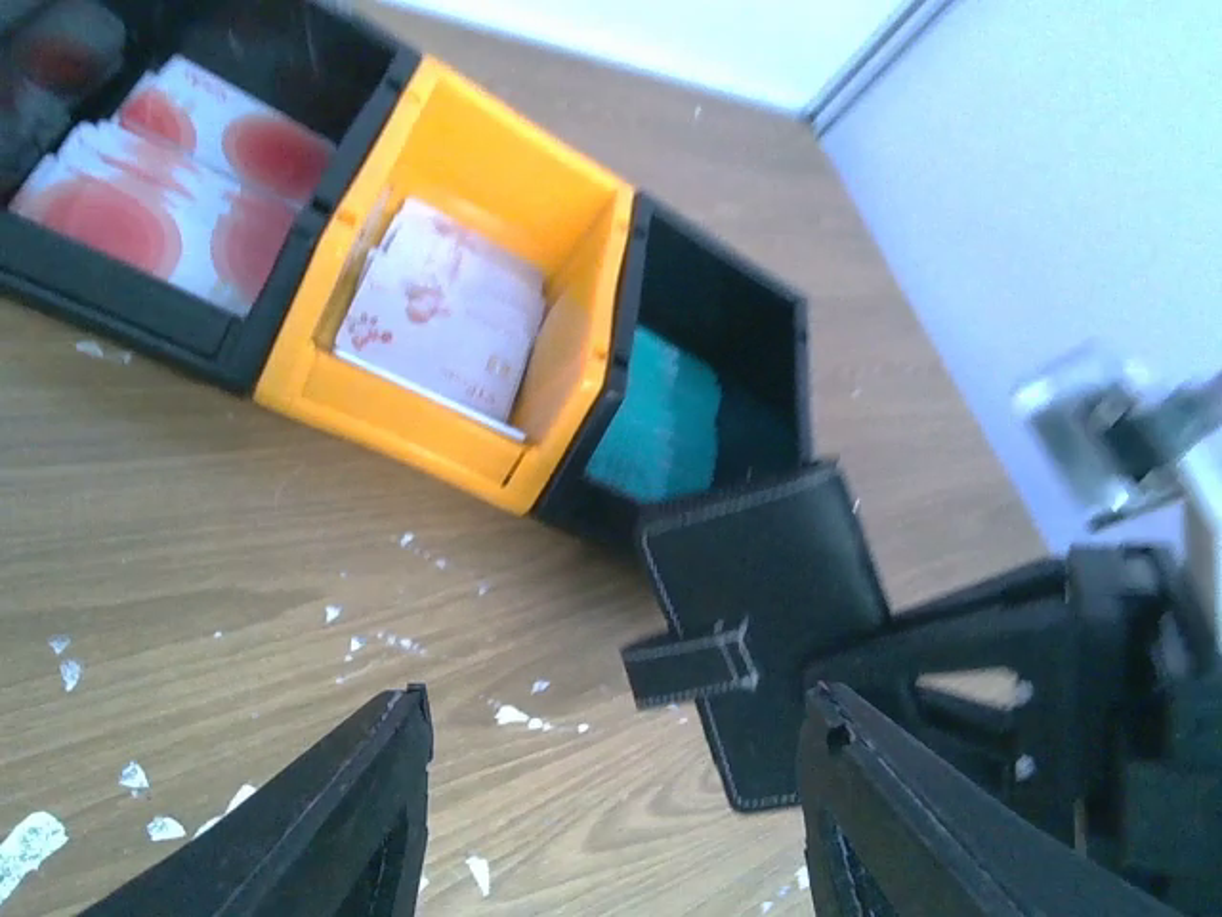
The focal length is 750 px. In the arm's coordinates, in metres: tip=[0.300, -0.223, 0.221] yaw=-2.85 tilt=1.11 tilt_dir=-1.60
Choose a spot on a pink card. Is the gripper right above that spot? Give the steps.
Pink card: pixel (184, 106)
Where the gripper would land: (274, 867)
Gap right in the image ≈ -0.112 m
Gap up in the image ≈ 0.302 m
Image right, in the arm's axes = (cos(yaw), sin(yaw)) = (cos(-2.85), sin(-2.85)) = (-0.958, -0.287)
Image up, in the arm's axes = (-sin(yaw), cos(yaw)) = (0.287, -0.958)
Move = gap right · image right + gap up · image up = -0.112 · (-0.958, -0.287) + 0.302 · (0.287, -0.958) = (0.194, -0.257) m
New position = tip + move = (0.300, -0.223) + (0.194, -0.257) = (0.494, -0.480) m
Distance to move = √(0.194² + (-0.257)²) = 0.322 m
Lined up (within 0.02 m)? 0.322 ≥ 0.02, so no
